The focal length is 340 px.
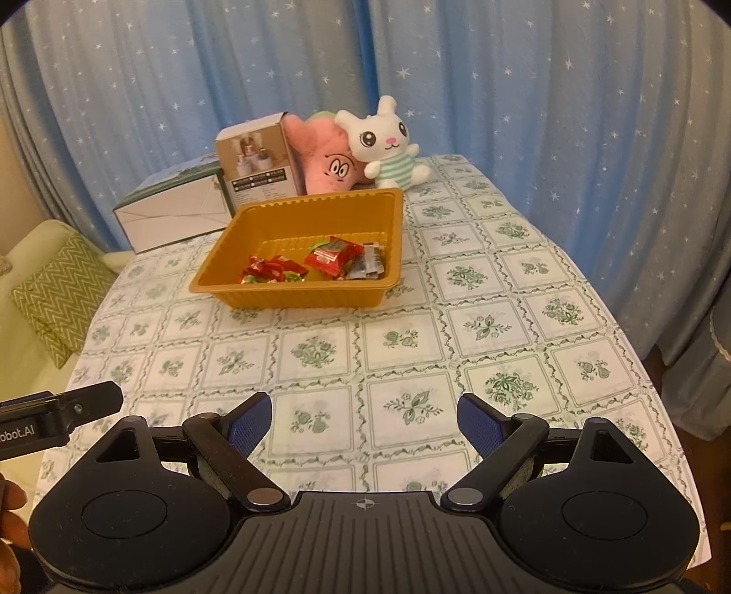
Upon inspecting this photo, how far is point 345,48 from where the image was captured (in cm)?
56.6

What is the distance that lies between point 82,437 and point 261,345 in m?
0.298

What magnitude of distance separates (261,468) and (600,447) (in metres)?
0.292

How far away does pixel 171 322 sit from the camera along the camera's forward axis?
456 millimetres

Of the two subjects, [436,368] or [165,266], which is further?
[165,266]

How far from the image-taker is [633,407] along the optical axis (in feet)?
0.840

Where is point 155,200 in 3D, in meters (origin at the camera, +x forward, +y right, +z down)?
(0.566, -0.421, -0.231)

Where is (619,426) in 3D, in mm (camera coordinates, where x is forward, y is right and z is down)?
(248, 244, 107)

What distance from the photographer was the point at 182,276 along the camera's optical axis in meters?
0.536

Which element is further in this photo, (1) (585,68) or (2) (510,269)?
(1) (585,68)

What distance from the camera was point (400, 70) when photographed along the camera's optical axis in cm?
60.2

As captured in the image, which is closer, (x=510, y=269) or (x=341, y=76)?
(x=510, y=269)

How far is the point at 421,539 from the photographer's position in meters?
0.046

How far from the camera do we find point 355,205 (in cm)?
49.6

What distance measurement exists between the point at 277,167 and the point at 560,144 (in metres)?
0.677

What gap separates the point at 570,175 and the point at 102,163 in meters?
1.550

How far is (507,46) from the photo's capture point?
547 millimetres

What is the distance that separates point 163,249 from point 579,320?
2.448 ft

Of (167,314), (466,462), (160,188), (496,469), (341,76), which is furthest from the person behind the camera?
(341,76)

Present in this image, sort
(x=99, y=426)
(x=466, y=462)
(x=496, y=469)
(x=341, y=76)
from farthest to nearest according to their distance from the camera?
(x=341, y=76) → (x=99, y=426) → (x=466, y=462) → (x=496, y=469)

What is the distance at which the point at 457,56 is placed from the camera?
0.589 m

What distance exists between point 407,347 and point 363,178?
413 millimetres

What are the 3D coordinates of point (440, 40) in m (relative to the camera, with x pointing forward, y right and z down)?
(0.537, 0.159, -0.583)
